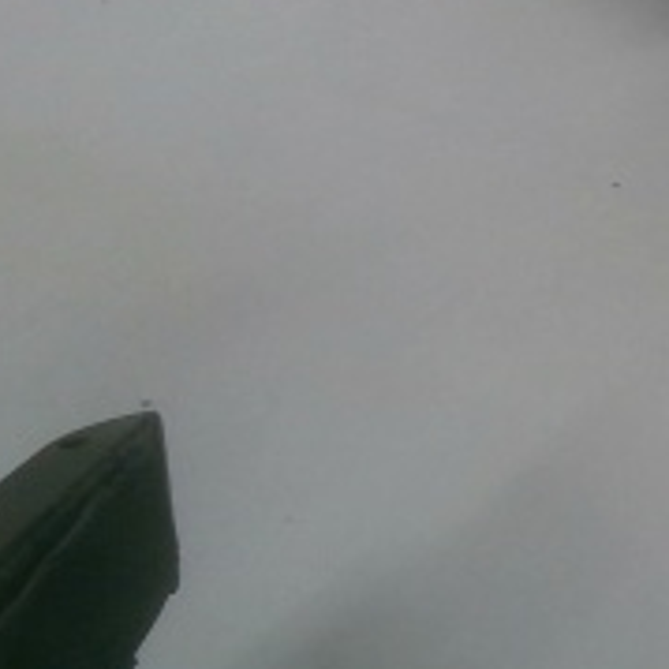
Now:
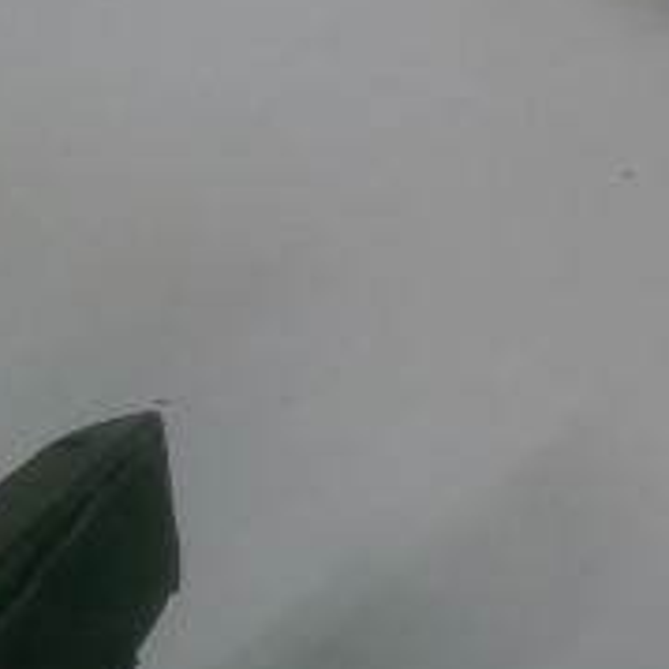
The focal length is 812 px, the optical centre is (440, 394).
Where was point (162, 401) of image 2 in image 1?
[148, 404]
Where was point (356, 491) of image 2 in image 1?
[345, 497]
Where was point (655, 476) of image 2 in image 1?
[642, 485]
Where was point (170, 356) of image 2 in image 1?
[162, 362]
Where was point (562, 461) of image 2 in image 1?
[550, 469]
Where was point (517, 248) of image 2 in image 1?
[508, 258]
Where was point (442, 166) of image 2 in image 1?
[435, 177]
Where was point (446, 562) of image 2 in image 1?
[433, 568]
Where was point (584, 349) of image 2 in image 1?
[573, 359]
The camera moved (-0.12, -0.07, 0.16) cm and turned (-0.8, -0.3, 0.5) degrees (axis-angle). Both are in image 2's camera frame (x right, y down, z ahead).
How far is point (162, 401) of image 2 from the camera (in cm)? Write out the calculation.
Match in image 1: (148, 404)
Lens distortion: small
With the camera's turn undone = (148, 404) rotated by (0.8, 0.3, -0.5) degrees = (153, 395)
Parallax in x = 153 - 162 = -9 px, too small to triangulate
Depth ≈ 15.4 cm
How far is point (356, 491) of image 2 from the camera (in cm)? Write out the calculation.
Match in image 1: (345, 497)
Lens distortion: small
With the camera's turn undone = (345, 497) rotated by (0.8, 0.3, -0.5) degrees = (350, 486)
Parallax in x = 350 - 356 = -6 px, too small to triangulate
Depth ≈ 14.8 cm
